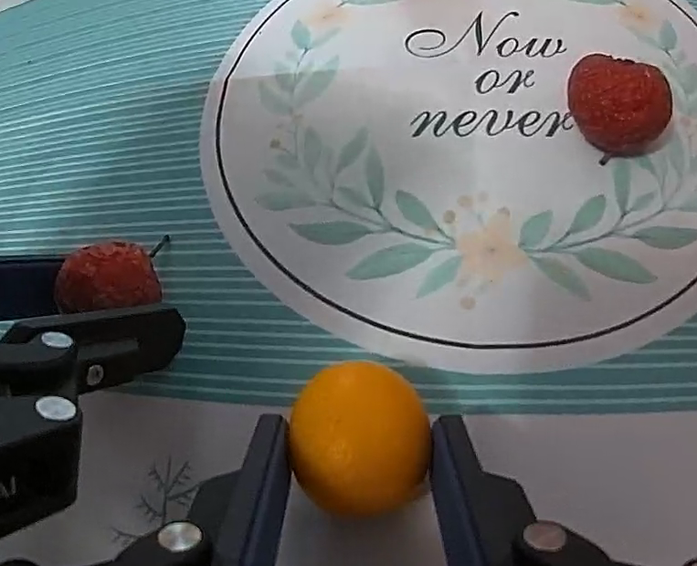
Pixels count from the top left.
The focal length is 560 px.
Need to know the nearer one: the spot at pixel (618, 122) or the spot at pixel (225, 10).
1: the spot at pixel (225, 10)
2: the spot at pixel (618, 122)
2: the spot at pixel (618, 122)
Identify the one closer to the camera: the spot at pixel (663, 419) or the spot at pixel (100, 3).
1: the spot at pixel (663, 419)
2: the spot at pixel (100, 3)
1: the spot at pixel (663, 419)
Camera distance of the spot at pixel (501, 123)?
1: 16.9 cm
2: 34.4 cm
3: 8.3 cm
1: 16.9 cm
Tell me the distance between the spot at pixel (490, 305) and the spot at pixel (100, 3).
1: 16.4 cm
2: 25.6 cm
2: 25.6 cm
Estimate how far the spot at pixel (501, 123) lies from the spot at pixel (225, 10) in the physical scene.
1: 6.7 cm
2: 13.6 cm
2: 13.6 cm
depth from camera for the spot at pixel (438, 284)
1: 15.1 cm
2: 7.6 cm
3: 30.0 cm
4: 59.8 cm
1: 15.1 cm
Tell me the distance from the camera to the spot at pixel (490, 305).
1: 42.1 cm
2: 14.6 cm
3: 24.8 cm
4: 8.6 cm
2: 14.6 cm
